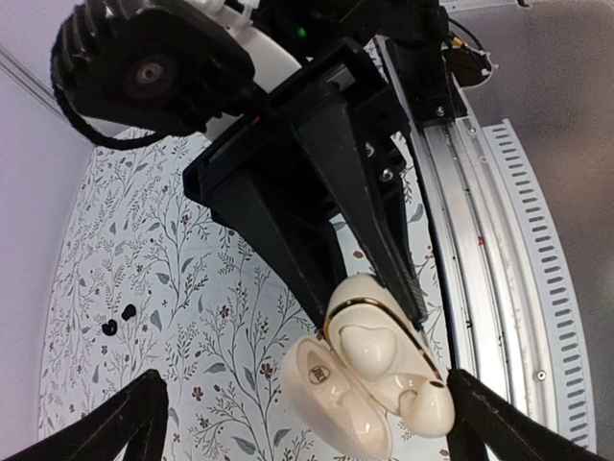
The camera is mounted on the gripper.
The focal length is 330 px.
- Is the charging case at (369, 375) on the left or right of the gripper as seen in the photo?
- right
